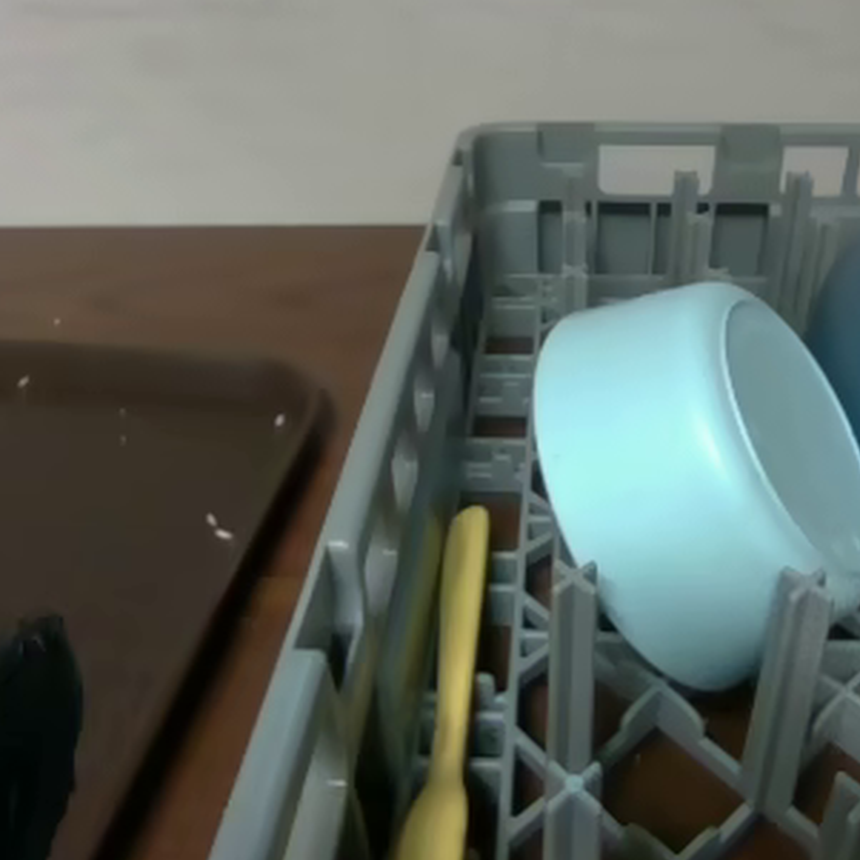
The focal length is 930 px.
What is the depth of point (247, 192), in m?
0.607
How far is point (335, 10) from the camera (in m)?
0.549
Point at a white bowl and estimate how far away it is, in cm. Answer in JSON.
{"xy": [701, 458], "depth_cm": 22.2}
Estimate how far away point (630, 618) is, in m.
0.231
